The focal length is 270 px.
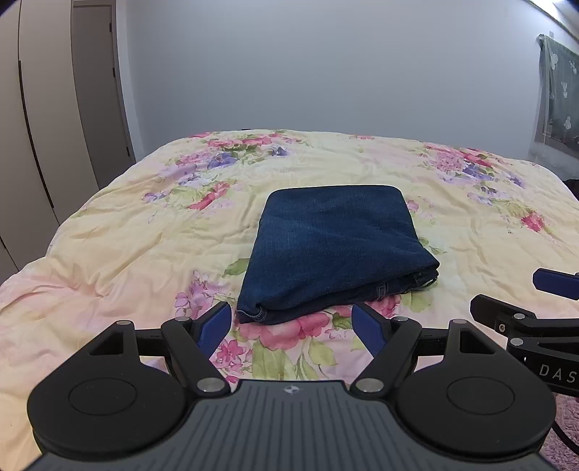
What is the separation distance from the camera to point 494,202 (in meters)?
0.540

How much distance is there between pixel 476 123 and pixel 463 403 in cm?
234.3

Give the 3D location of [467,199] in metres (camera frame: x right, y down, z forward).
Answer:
(0.424, -0.105, 0.544)

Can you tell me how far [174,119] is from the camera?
7.441 feet

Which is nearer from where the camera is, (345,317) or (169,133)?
(345,317)

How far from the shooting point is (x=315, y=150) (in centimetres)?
81.7

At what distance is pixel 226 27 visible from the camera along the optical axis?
1.645 metres

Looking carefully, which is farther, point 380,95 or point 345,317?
point 380,95

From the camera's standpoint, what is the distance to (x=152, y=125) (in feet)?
7.776

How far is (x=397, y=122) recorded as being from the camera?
1.814m

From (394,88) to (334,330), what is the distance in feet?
6.530

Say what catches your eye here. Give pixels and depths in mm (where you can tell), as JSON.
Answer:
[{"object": "floral bedspread", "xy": [145, 236], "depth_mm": 460}, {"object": "curtain", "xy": [557, 98]}]

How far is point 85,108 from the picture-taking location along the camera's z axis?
1.653m

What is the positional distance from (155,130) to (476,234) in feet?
9.452

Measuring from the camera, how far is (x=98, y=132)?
1.893m

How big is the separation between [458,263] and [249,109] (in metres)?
2.120

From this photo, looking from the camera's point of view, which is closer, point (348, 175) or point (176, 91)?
point (348, 175)

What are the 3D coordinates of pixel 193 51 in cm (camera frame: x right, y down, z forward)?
(-85.7, -168.1, 182.3)
